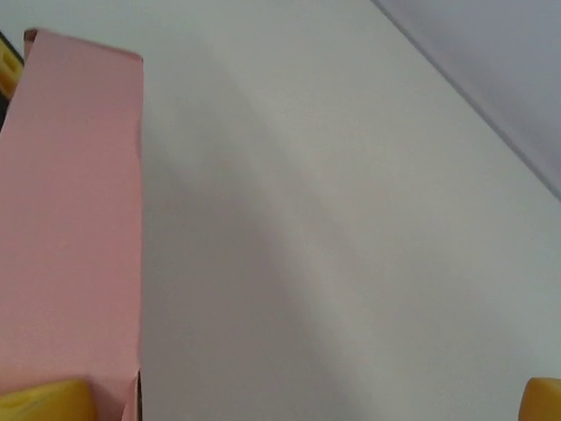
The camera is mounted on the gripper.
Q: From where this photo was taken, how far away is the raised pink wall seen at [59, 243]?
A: The depth is 4.6 inches.
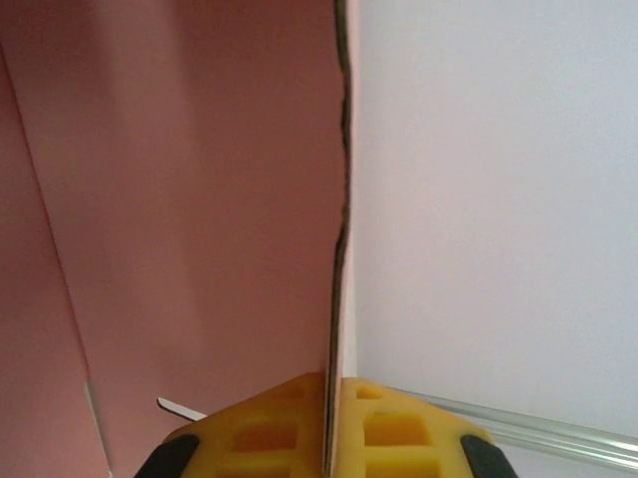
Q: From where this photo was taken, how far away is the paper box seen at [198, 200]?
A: The depth is 4.2 inches.
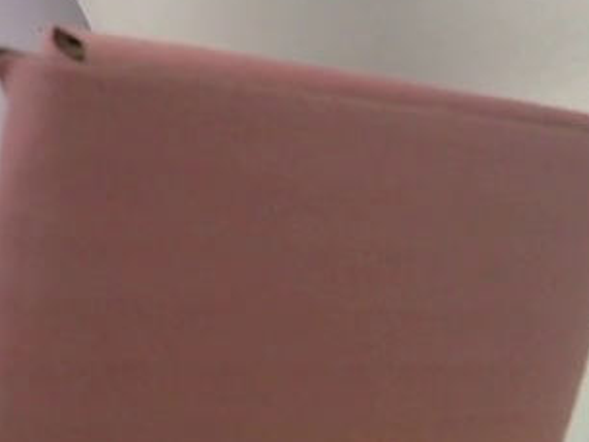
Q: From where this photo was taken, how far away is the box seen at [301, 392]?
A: The depth is 2.1 inches.
